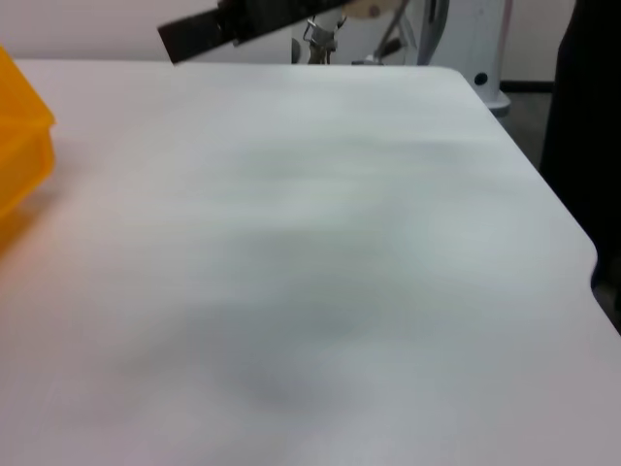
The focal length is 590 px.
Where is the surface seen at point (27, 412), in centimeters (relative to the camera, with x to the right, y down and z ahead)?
(-12.4, 7.9, 26.7)

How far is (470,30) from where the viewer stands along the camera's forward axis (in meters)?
1.987

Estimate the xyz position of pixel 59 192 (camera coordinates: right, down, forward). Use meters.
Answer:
(-0.179, -0.031, 0.437)

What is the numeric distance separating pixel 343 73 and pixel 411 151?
223 mm

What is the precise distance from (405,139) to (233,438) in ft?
1.147

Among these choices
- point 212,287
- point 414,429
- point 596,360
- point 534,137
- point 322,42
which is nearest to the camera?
point 414,429

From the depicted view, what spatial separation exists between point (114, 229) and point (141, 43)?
412 mm

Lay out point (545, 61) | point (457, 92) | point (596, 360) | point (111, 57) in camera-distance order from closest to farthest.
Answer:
point (596, 360), point (457, 92), point (111, 57), point (545, 61)

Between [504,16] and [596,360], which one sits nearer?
[596,360]

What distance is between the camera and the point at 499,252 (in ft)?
1.257

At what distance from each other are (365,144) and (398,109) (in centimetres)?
9.7

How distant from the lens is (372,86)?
0.657m

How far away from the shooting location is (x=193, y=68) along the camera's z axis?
2.276ft

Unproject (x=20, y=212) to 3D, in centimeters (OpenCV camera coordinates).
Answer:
(-19.6, -1.6, 41.3)

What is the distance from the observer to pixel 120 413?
268mm

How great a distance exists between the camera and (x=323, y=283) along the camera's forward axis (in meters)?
0.351

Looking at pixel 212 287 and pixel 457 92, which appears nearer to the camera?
pixel 212 287

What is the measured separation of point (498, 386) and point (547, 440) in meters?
0.033

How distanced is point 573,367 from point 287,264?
0.549 feet

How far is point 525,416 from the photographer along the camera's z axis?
0.272m

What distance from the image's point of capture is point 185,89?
631 millimetres

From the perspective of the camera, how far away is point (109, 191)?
1.444 ft
